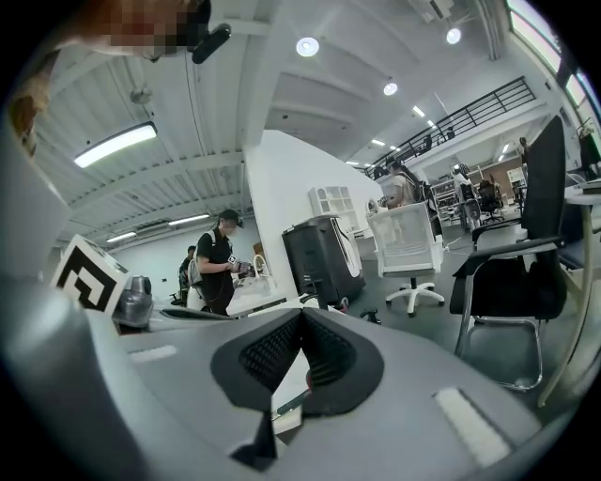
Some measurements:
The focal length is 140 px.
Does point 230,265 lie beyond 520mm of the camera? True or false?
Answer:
true
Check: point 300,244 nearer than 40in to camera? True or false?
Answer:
false
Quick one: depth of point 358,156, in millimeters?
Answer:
Depth: 6450mm.
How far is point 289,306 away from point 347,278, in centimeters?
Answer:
It comes to 90.0cm.
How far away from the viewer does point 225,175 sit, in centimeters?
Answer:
About 260.0cm from the camera.
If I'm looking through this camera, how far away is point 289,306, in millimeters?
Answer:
Somewhere near 808mm.
